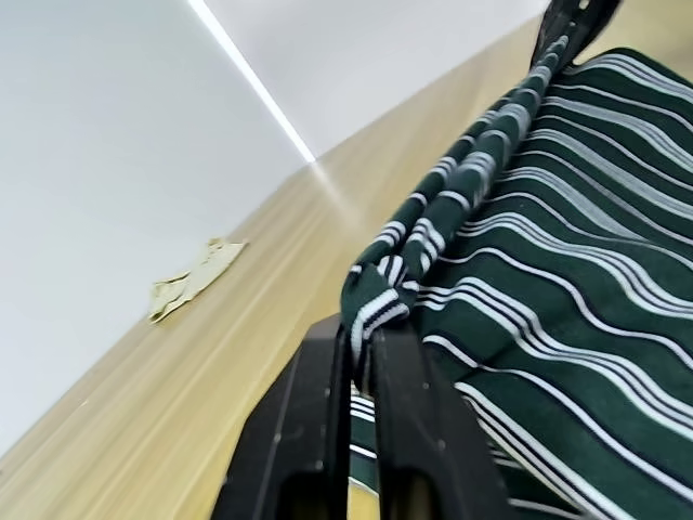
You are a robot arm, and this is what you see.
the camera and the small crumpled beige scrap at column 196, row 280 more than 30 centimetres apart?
Yep.
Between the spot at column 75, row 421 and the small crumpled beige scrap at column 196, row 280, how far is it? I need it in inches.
It's about 11.5 inches.
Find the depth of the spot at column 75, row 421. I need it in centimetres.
Around 44.2 centimetres.
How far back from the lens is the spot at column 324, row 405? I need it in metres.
0.062 metres.
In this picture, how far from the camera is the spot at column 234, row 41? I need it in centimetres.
85.8 centimetres.
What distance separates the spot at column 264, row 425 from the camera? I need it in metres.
Somewhere near 0.060 metres.
